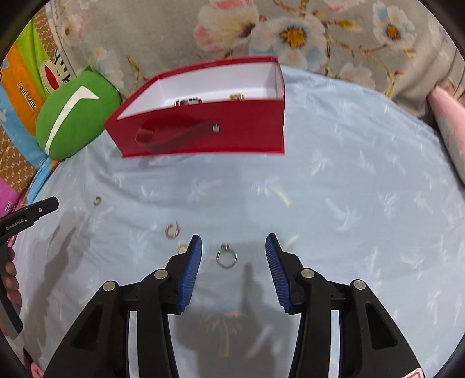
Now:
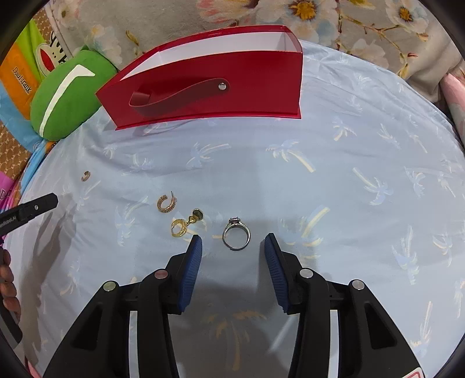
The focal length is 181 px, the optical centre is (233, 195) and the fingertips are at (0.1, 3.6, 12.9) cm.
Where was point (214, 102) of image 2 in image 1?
[209, 140]
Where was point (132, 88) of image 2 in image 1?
[138, 124]
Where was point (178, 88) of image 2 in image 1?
[178, 127]
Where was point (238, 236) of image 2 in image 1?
[228, 257]
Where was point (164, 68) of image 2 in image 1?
[166, 110]
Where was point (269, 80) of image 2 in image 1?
[256, 123]
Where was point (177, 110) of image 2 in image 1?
[177, 147]
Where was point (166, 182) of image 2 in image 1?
[171, 213]
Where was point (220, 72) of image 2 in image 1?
[215, 116]
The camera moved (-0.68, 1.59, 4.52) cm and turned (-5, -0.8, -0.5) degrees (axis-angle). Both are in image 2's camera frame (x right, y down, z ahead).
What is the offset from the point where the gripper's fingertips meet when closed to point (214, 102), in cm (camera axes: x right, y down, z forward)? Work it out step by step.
In image 1: (209, 140)
Lens distortion: too large to triangulate
Depth by eye: about 21.7 cm
Right of the camera: about -2.6 cm
Down from the camera: about -12.4 cm
Offset = (right, down, depth) - fingertips = (-2.6, -12.4, 21.7) - (0.1, 3.6, 12.9) = (-2.7, -16.0, 8.8) cm
If I closed now, would that point be between the fingertips? no
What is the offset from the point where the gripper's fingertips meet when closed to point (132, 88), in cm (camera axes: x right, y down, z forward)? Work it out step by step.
In image 1: (138, 124)
Lens distortion: too large to triangulate
Depth by eye: about 19.9 cm
Right of the camera: about -14.8 cm
Down from the camera: about -15.7 cm
Offset = (right, down, depth) - fingertips = (-14.8, -15.7, 19.9) - (0.1, 3.6, 12.9) = (-14.9, -19.3, 7.0) cm
If I closed now, would that point be between the fingertips? no
